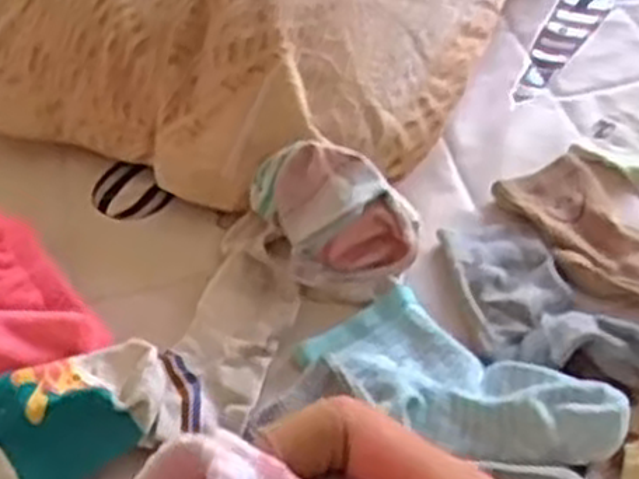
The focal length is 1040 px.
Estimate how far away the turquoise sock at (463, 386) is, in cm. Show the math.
Endpoints: (336, 325), (608, 456)
True size ≈ 18.6 cm
Size in pixels = √((608 - 336)² + (456 - 325)²) = 302 px
Depth = focal length · true size / size in pixels = 1040 · 18.6 / 302 = 64.1 cm
